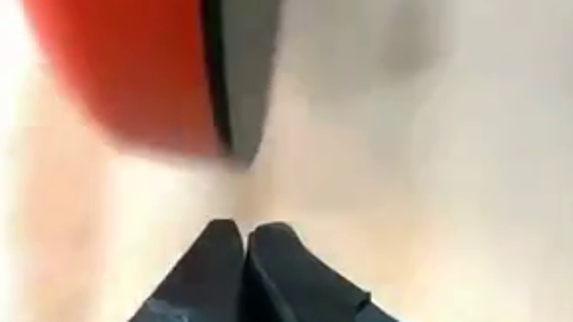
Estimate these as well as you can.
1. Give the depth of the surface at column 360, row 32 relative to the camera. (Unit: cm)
18.6 cm
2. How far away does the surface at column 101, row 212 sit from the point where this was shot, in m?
0.180 m
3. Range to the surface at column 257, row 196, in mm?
182 mm
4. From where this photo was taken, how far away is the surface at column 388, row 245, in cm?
18.3 cm
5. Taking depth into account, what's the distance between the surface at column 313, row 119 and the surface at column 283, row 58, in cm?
1.9 cm
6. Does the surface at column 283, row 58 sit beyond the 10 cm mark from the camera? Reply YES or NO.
YES
